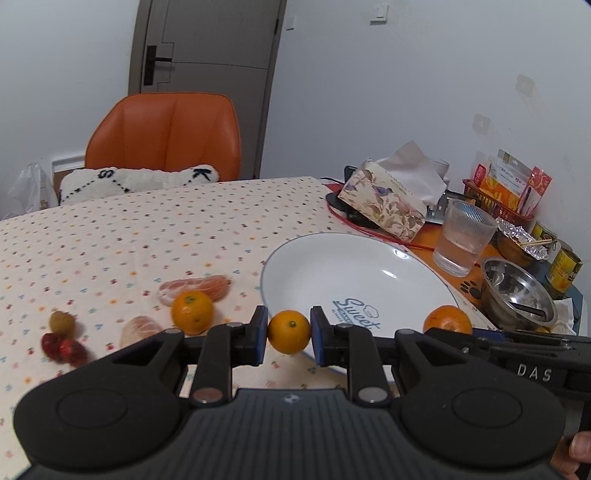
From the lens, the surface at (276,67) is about 155.3 centimeters away.
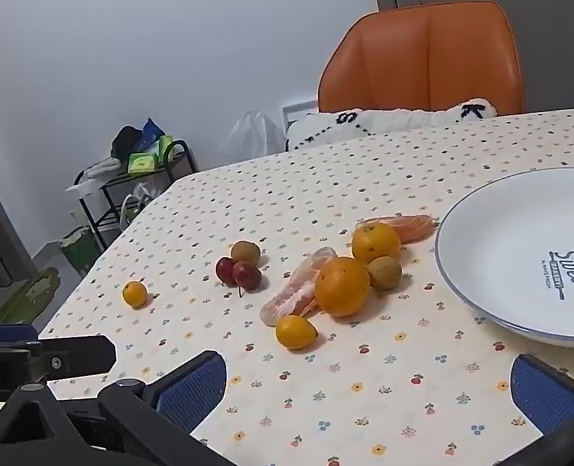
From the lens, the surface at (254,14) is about 172.5 centimeters away.
